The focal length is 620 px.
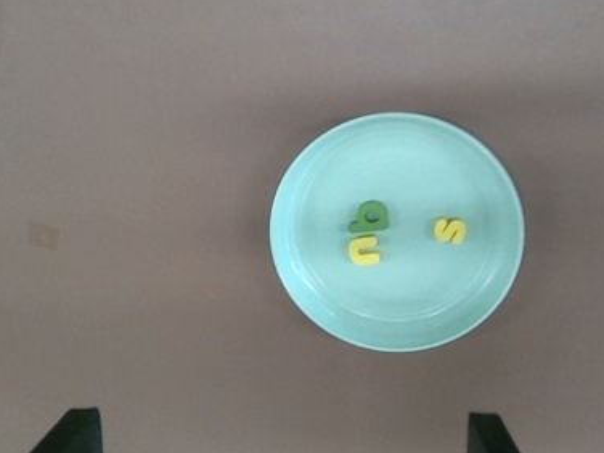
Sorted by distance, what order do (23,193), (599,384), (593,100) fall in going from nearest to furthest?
(593,100) → (599,384) → (23,193)

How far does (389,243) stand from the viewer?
1.685 ft

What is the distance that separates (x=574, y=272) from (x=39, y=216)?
0.465 metres

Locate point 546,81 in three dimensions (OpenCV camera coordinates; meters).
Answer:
(0.185, -0.110, 0.456)

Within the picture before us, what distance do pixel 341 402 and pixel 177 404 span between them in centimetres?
15.8

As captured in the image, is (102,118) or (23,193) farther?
(23,193)

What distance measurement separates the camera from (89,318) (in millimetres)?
593

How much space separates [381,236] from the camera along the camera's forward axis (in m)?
0.512

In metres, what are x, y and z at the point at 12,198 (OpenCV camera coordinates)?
(-0.260, -0.026, 0.568)

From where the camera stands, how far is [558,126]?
0.464 m

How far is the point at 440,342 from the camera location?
0.505 meters

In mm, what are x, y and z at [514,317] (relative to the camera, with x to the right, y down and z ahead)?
(179, 76, 517)

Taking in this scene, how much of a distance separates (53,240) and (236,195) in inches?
7.08

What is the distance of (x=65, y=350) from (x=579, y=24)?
533mm

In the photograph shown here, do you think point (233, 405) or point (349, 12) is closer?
point (349, 12)

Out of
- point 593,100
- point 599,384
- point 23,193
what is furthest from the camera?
point 23,193

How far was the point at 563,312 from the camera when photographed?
508 mm

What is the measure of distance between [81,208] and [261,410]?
0.247 metres

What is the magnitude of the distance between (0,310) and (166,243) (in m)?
0.188

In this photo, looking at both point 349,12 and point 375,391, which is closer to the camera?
point 349,12

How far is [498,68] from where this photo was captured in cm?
45.9

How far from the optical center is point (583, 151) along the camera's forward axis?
466 mm

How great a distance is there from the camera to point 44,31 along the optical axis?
0.514 m
